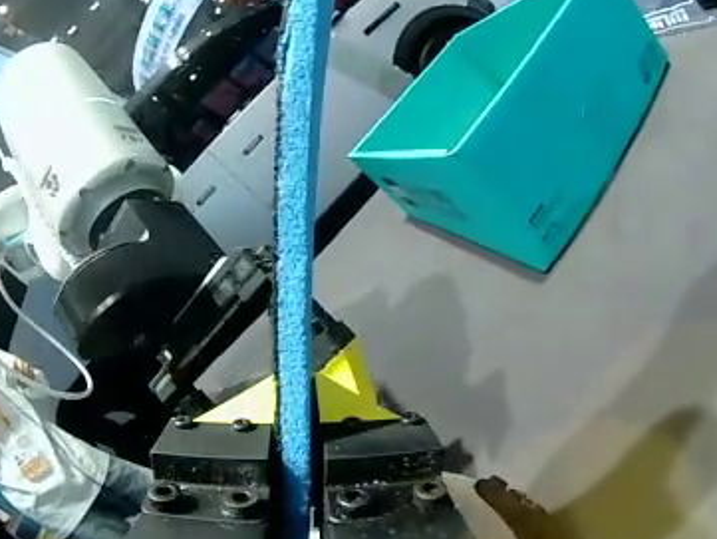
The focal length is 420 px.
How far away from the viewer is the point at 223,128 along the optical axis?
98.94 inches

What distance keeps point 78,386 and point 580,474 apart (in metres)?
3.111

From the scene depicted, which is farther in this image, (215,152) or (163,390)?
(215,152)

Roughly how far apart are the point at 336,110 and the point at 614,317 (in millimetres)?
2462

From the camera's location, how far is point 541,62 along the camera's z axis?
0.965 feet

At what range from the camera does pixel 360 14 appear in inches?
91.01

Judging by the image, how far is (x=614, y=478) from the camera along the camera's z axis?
181mm

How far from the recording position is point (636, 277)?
259mm

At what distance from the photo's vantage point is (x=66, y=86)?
233 mm

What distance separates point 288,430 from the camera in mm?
83

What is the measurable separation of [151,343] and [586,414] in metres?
0.270

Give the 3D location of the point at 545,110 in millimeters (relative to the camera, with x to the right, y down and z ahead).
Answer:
(158, -124, 306)

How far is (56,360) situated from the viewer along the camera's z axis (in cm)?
237.8

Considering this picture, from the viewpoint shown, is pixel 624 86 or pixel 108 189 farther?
pixel 624 86

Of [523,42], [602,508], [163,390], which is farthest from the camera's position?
[523,42]

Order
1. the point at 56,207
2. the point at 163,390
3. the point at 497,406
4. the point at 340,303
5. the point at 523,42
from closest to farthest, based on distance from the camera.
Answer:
the point at 56,207 → the point at 163,390 → the point at 497,406 → the point at 523,42 → the point at 340,303

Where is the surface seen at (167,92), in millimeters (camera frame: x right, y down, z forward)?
(-1196, -1119, 2313)

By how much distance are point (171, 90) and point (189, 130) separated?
29.3cm

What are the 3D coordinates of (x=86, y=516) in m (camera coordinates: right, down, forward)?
(-0.818, 0.828, 0.971)

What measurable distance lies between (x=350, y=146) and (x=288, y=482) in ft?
8.606

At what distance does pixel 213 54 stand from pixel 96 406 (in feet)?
8.481

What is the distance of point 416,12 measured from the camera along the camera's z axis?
2.394m

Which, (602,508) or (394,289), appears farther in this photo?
(394,289)
